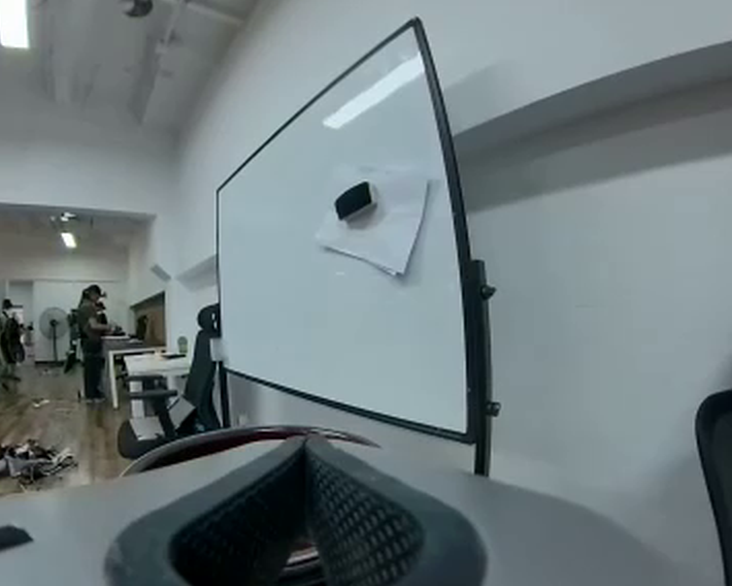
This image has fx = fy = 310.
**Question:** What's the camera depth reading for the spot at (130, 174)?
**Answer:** 7.5 ft

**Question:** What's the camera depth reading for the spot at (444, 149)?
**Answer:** 1.9 ft

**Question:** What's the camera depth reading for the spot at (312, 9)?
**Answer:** 3.6 ft

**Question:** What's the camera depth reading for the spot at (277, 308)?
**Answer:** 3.2 ft

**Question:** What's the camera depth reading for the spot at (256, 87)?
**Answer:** 4.7 ft

